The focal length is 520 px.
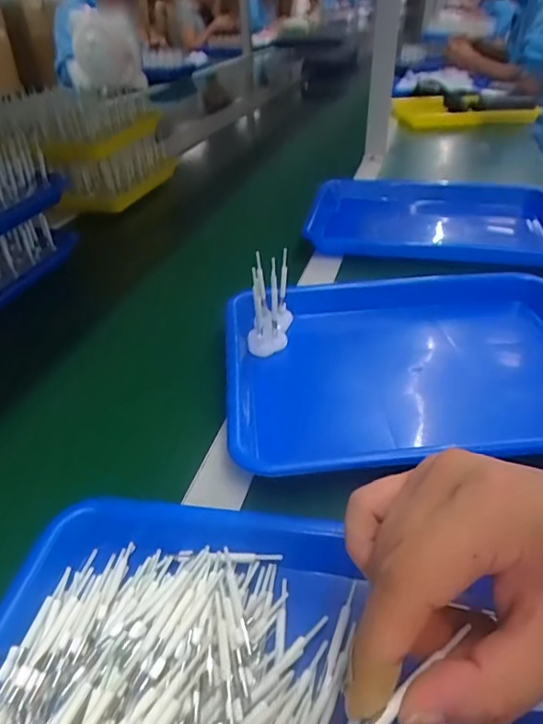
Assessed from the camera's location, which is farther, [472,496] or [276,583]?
[276,583]

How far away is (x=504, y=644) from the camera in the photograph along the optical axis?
0.580 feet

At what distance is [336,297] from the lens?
0.533 meters

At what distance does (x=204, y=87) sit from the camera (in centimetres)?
253.9

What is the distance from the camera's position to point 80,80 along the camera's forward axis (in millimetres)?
1614

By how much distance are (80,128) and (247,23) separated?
1538mm

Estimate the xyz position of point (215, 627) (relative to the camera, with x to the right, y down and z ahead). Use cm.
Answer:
(-2.8, 13.2, 25.7)

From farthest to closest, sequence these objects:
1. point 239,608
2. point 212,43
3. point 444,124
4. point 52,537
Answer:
point 212,43 > point 444,124 > point 52,537 > point 239,608

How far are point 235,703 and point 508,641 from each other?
0.120 meters

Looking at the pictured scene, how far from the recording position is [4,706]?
22.8 centimetres

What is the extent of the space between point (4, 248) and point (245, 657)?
530mm

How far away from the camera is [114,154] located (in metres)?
0.778

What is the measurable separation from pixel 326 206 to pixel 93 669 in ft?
2.333

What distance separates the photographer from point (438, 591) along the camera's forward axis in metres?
0.169

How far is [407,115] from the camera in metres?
1.250

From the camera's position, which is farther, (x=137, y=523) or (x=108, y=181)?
(x=108, y=181)

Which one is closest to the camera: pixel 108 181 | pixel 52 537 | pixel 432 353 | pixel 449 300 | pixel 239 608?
pixel 239 608

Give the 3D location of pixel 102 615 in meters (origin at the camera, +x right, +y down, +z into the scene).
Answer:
(-0.083, 0.124, 0.253)

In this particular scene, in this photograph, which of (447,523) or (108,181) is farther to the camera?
(108,181)

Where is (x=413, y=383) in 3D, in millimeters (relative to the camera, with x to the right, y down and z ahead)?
(122, 19, 444)

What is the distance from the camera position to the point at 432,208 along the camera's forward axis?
0.798 m

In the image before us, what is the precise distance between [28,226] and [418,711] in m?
0.629

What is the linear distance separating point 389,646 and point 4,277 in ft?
1.878
